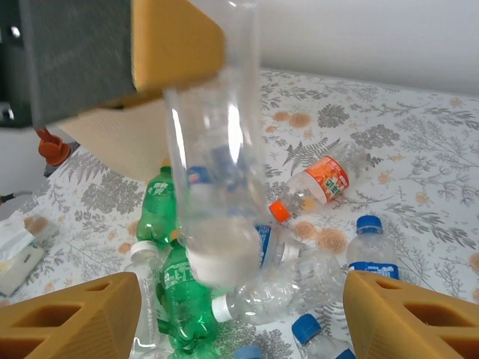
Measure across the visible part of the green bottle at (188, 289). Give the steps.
Physical size ≈ 12.1 cm
Endpoints: (184, 248), (195, 345)
Size in the image = √((195 - 184)² + (345 - 248)²) = 98 px
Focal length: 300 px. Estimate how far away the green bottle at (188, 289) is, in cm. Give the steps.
Distance = focal length · physical size / size in the image = 300 · 12.1 / 98 = 37.0 cm
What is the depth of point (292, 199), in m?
0.47
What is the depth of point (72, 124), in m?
0.43
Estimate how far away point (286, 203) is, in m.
0.47
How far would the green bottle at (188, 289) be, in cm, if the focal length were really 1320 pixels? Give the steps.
Distance = focal length · physical size / size in the image = 1320 · 12.1 / 98 = 163.0 cm
